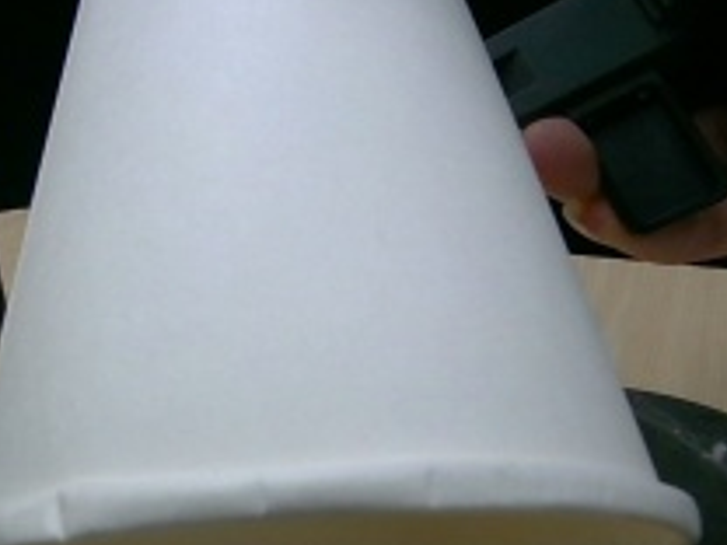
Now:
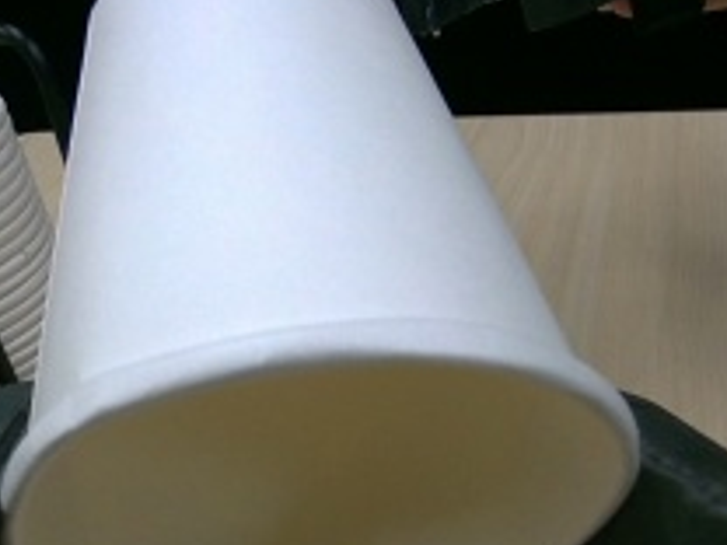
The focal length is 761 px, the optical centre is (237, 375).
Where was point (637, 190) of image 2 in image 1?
[651, 349]
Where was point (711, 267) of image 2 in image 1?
out of view
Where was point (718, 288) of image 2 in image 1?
out of view
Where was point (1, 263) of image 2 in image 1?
out of view
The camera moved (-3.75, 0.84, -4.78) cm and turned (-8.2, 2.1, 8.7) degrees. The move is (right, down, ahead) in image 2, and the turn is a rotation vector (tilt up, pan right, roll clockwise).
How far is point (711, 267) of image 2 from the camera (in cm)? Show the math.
In image 1: out of view, so can't triangulate
Depth ≈ 28.7 cm
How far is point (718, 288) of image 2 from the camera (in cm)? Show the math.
In image 1: out of view, so can't triangulate
Depth ≈ 27.7 cm
